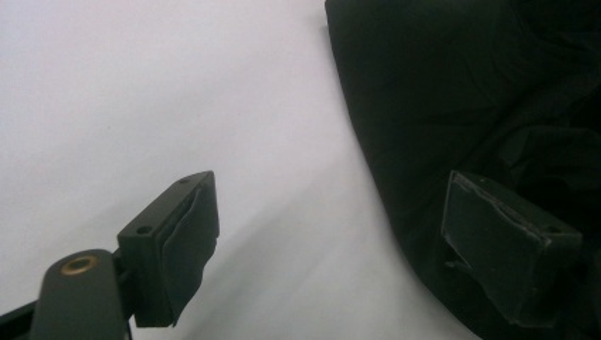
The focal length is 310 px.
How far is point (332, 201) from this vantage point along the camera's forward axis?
148 mm

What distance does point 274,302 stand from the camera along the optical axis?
120 millimetres

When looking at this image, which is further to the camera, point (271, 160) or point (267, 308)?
point (271, 160)

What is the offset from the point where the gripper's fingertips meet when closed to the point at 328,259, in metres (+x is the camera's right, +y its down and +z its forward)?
(0.002, 0.033, 0.020)

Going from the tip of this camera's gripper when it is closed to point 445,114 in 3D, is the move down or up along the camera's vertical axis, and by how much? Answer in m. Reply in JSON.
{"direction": "up", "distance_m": 0.035}

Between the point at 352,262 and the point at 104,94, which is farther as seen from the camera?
the point at 104,94

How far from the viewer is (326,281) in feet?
0.420

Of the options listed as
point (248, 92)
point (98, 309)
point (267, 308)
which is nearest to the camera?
point (98, 309)

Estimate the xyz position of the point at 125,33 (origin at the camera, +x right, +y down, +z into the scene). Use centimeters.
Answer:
(-10.2, -8.0, 17.9)

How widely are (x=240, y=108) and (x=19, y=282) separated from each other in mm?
115

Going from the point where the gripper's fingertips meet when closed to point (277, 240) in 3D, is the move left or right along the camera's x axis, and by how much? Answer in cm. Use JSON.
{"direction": "left", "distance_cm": 2.0}

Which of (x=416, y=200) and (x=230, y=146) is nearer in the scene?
(x=416, y=200)

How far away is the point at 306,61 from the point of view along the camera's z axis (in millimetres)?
196

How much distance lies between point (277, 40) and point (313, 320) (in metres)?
0.167

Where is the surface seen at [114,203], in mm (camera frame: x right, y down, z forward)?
(-78, 14, 128)

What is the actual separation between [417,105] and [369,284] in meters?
0.094

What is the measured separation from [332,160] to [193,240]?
0.325ft

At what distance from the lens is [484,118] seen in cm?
16.0

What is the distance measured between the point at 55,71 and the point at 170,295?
0.156 meters

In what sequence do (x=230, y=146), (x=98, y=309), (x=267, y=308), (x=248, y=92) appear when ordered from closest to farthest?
(x=98, y=309) → (x=267, y=308) → (x=230, y=146) → (x=248, y=92)

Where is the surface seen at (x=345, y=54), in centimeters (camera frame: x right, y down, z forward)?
(2.9, -7.2, 19.1)

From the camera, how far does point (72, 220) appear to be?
12.1 cm

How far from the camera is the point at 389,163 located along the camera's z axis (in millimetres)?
145

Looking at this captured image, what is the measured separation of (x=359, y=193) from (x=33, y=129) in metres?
0.154

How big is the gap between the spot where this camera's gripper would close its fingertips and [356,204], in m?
0.042

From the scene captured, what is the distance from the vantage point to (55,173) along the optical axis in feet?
0.425

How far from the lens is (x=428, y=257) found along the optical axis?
0.123m
